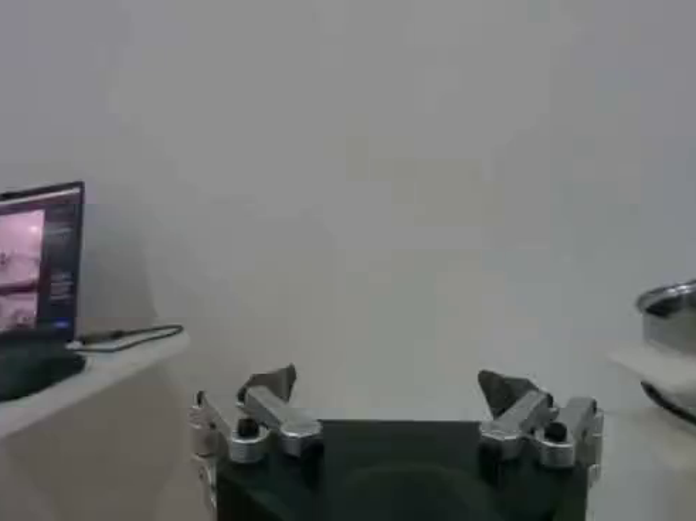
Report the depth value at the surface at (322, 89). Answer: Roughly 73.6cm from the viewpoint.
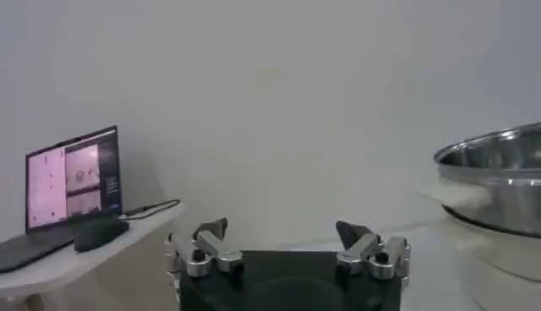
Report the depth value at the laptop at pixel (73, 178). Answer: Roughly 80.3cm from the viewpoint.
